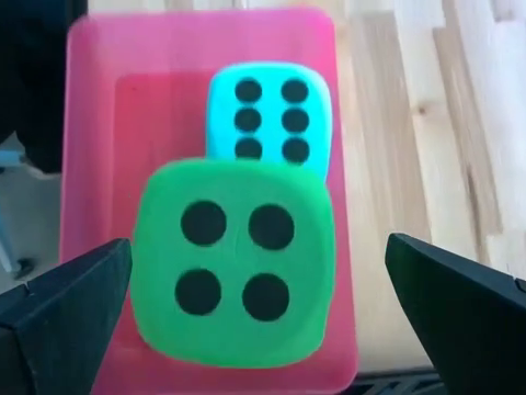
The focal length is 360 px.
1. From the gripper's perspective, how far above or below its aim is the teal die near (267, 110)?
27 millimeters up relative to the gripper axis.
